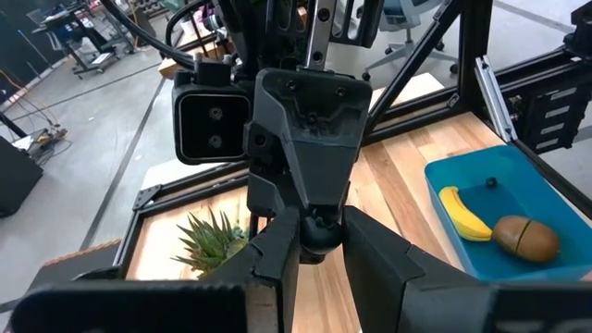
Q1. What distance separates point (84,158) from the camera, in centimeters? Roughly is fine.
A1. 317 centimeters

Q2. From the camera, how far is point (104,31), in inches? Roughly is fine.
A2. 200 inches

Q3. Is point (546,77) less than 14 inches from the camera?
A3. No

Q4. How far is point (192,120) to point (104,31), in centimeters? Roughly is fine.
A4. 632 centimeters

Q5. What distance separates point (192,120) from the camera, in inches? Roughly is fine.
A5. 7 inches

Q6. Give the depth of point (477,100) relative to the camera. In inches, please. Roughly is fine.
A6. 24 inches

